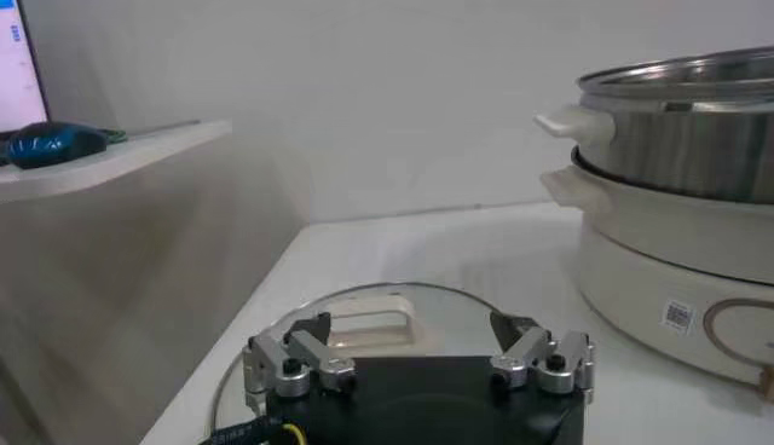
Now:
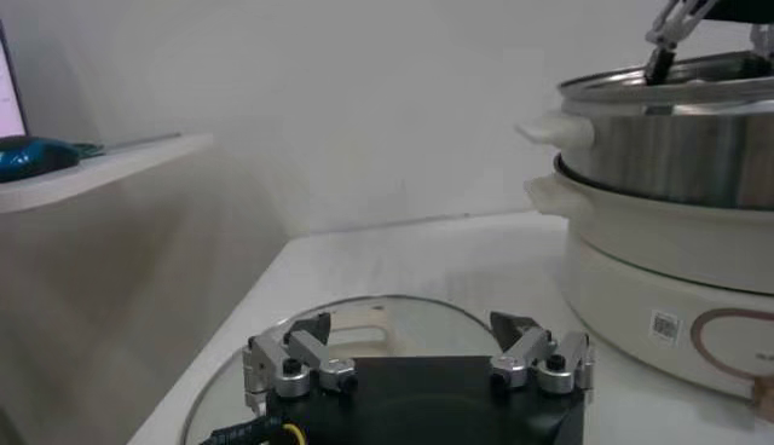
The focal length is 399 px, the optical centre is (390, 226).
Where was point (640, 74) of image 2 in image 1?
[659, 69]
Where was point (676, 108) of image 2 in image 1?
[696, 105]
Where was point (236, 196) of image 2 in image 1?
[251, 184]
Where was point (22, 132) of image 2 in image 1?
[44, 118]
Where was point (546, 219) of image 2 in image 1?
[561, 210]
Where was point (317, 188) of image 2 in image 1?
[331, 176]
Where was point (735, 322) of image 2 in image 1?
[747, 312]
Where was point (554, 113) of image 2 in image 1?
[573, 107]
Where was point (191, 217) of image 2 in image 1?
[207, 203]
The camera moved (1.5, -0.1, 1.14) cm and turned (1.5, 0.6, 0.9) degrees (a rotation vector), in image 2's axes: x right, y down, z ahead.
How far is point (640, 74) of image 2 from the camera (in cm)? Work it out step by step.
In image 1: (659, 69)
Lens distortion: small
Corrected for the turn = (659, 69) rotated by (-1.5, -0.6, -0.9) degrees = (648, 78)
Shift in x = 648 - 640 = 8 px, too small to triangulate
Depth: about 42.5 cm
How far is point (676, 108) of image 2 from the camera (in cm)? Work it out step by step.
In image 1: (696, 105)
Lens distortion: small
Corrected for the turn = (696, 105) rotated by (-1.5, -0.6, -0.9) degrees = (685, 113)
Shift in x = 685 - 676 = 9 px, too small to triangulate
Depth: about 23.9 cm
